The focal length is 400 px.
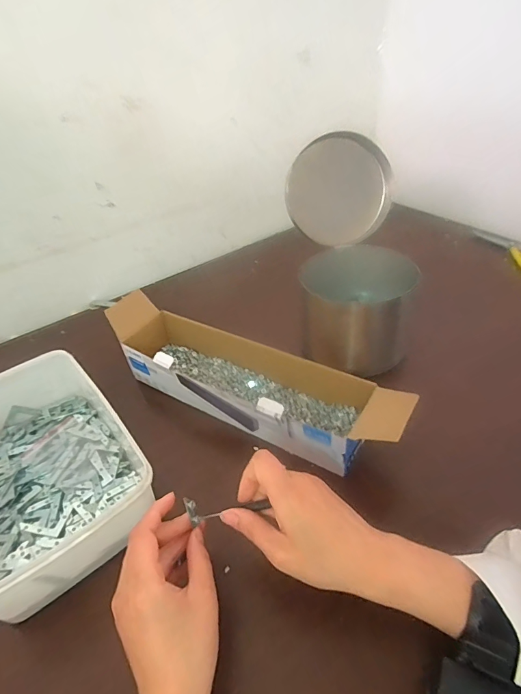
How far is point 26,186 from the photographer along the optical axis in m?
0.625

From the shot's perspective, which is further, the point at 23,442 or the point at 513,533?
the point at 23,442

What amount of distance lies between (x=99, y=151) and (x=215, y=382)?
438 millimetres

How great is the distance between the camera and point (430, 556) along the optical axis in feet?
0.993

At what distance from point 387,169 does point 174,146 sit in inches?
14.84

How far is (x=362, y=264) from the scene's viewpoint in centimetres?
58.0

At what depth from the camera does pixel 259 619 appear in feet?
1.088

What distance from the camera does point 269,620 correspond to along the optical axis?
330 mm

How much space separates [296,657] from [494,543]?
0.610 ft

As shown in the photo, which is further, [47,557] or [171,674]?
[47,557]

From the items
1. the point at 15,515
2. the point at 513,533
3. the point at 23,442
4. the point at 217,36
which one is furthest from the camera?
the point at 217,36

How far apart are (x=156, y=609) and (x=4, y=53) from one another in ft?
2.252

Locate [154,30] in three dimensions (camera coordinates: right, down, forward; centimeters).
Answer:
(-15.9, -47.4, 59.4)

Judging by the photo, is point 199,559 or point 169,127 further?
point 169,127

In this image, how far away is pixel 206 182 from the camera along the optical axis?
769 millimetres

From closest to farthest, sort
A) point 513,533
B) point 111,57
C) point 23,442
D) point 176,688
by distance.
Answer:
1. point 176,688
2. point 513,533
3. point 23,442
4. point 111,57

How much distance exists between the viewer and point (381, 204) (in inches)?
23.30

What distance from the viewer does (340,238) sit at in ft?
2.000

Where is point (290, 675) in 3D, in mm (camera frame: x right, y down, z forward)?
(23, 251, 303)

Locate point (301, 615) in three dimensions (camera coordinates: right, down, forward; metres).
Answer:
(0.034, 0.222, 0.327)

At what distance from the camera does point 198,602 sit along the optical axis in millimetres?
289

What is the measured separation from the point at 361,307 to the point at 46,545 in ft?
1.403

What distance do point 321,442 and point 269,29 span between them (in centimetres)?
70.1
